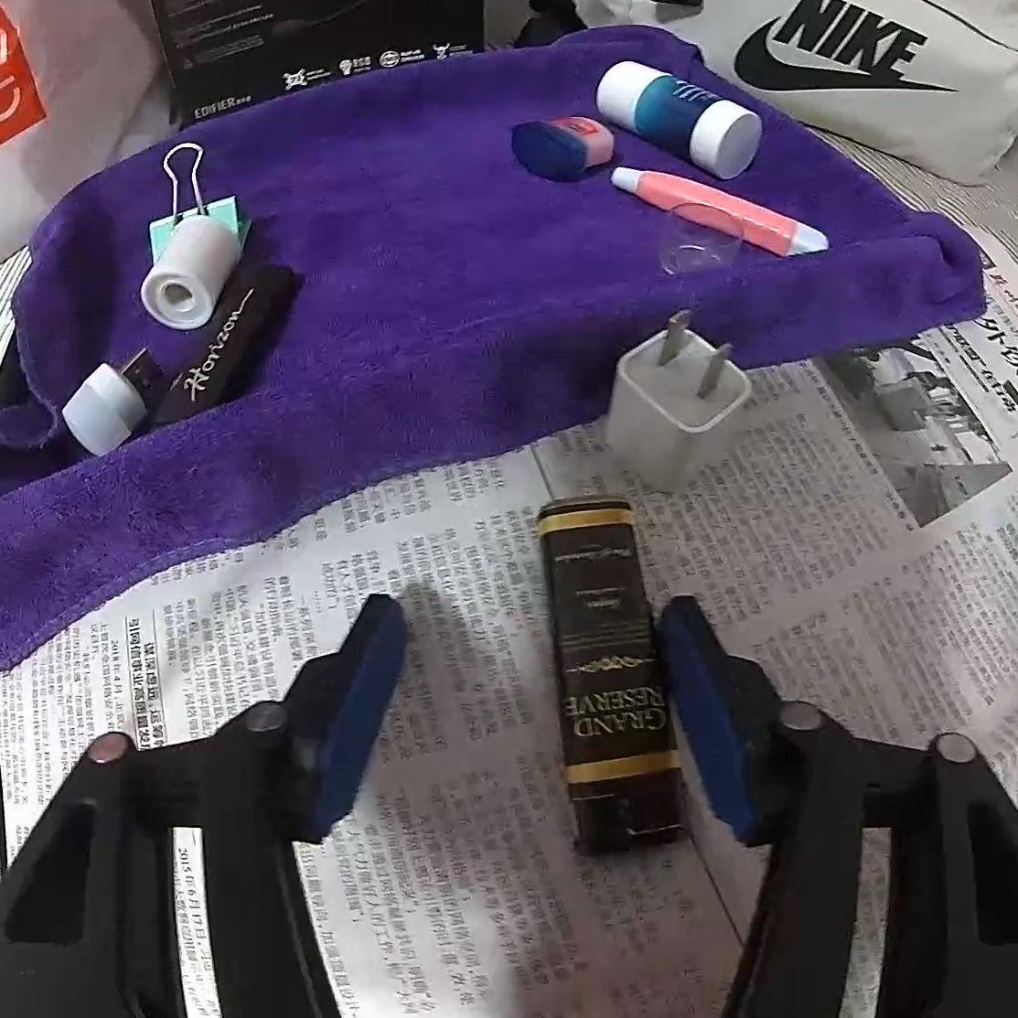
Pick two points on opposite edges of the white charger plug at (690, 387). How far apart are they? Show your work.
True size: about 4.0 cm
Edges: (620, 458), (730, 348)
Size in pixels = sqrt((730 - 620)^2 + (458 - 348)^2) = 156 px
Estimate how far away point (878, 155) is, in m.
0.27
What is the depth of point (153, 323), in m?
0.17
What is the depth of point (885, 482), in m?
0.14
